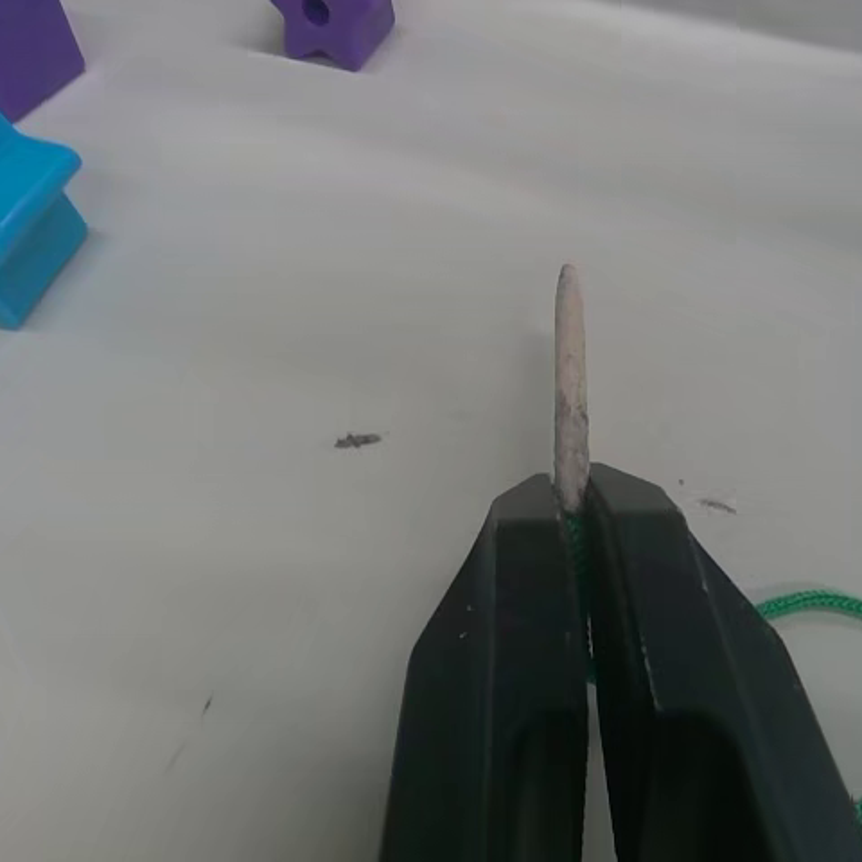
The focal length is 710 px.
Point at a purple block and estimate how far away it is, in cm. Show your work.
Location: (345, 31)
Opposite edges: (286, 35), (385, 35)
Size in pixels = 385 - 286 = 99 px
Real size ≈ 2.7 cm
Distance = focal length · real size / size in pixels = 710 · 2.7 / 99 = 19.4 cm
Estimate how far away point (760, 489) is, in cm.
11.9
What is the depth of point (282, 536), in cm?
10.8
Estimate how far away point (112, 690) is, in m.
0.09
